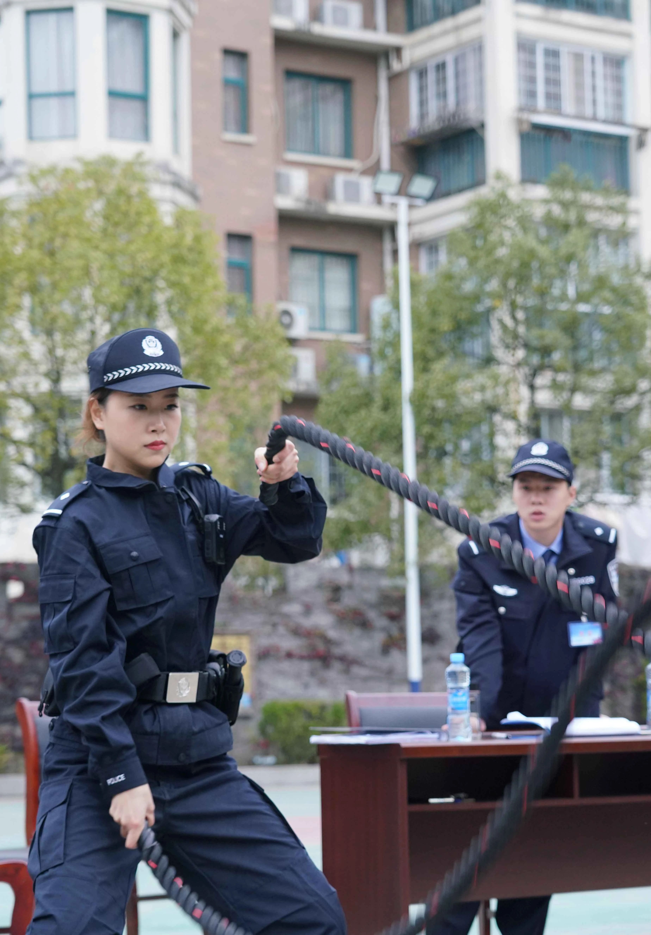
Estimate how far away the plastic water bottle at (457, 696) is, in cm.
466.4
